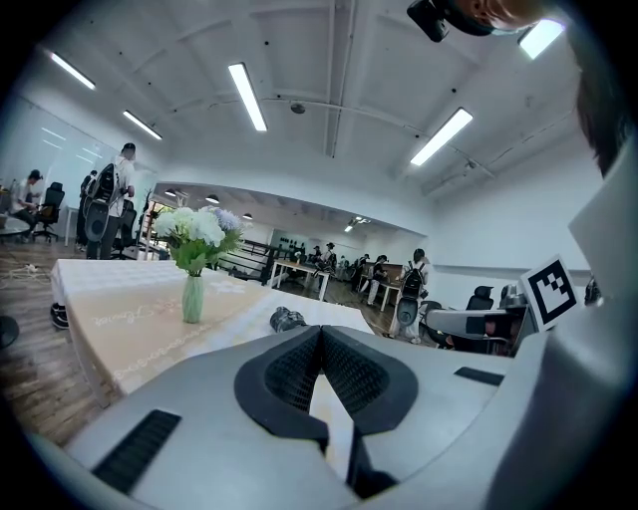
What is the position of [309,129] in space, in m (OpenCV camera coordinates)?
(-0.213, -2.830, 2.820)

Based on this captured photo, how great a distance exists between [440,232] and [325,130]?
3611 millimetres

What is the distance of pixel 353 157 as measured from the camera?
3.37m

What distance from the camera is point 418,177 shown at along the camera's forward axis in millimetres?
3201

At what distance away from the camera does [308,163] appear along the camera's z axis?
3.44 metres

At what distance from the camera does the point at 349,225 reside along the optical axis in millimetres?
5432

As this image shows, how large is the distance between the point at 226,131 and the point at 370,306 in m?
6.49

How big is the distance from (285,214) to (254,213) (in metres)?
1.26

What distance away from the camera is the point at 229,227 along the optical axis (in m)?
0.36

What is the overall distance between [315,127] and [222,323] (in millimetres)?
3796

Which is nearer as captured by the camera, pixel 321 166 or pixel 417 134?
pixel 417 134

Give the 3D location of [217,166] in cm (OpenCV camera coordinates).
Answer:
(-283.8, -248.9, 340.9)

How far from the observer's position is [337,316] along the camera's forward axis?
70.9 cm

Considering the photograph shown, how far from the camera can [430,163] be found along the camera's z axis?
2.59m

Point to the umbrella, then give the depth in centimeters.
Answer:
(287, 319), 40.4 centimeters

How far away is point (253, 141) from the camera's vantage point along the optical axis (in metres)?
3.35

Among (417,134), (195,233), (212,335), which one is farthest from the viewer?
(417,134)

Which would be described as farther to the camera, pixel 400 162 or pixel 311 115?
pixel 400 162
